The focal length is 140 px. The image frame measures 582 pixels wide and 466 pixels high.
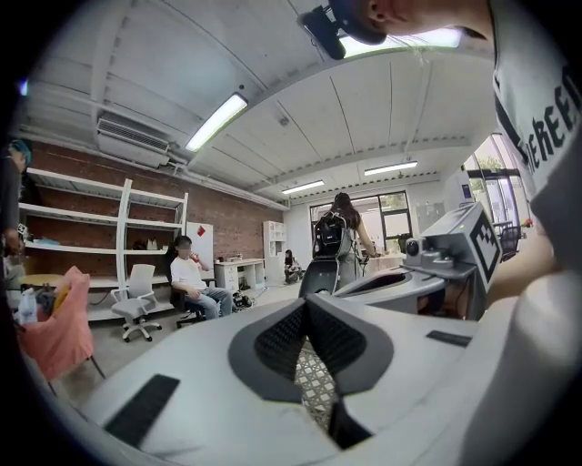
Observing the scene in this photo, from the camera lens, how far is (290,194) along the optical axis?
14.117 feet

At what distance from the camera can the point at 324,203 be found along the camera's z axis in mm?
4262

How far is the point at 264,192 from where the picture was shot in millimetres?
3994

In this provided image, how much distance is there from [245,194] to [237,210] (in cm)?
47.2

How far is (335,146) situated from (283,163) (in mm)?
1064

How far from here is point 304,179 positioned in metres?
3.36

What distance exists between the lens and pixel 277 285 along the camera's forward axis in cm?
318.9

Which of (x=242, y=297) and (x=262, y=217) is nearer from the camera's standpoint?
(x=242, y=297)

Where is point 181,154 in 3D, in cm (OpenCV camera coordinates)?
(-204.4, -131.4, 173.9)

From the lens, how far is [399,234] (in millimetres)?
3432

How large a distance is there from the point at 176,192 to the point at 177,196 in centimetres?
7.2

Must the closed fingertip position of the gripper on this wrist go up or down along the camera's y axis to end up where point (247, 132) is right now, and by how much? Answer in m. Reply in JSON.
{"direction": "up", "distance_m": 1.467}

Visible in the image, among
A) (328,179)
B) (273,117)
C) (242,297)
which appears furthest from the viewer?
(328,179)

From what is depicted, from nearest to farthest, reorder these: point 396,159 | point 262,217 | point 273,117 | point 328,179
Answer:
1. point 273,117
2. point 396,159
3. point 328,179
4. point 262,217

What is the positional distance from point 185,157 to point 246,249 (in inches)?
97.88

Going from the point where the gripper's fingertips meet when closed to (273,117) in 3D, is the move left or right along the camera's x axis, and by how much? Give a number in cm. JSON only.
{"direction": "left", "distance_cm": 35.2}

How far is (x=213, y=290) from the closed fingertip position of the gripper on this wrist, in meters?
1.73

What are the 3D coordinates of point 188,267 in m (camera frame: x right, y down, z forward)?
(-1.292, 0.430, 1.305)

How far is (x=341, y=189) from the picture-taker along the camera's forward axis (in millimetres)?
4052

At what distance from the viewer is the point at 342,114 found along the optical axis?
141.7cm

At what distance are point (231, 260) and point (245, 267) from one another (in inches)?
15.93

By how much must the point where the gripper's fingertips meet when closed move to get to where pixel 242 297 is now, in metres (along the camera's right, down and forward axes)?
(-0.945, 1.040, 1.893)

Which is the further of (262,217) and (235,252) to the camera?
(262,217)

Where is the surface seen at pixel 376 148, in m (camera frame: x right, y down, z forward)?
(1.390, -1.492, 2.096)

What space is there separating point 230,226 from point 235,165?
4.581 feet

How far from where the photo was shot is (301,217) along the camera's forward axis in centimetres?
454.3

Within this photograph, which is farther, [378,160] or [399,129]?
[378,160]
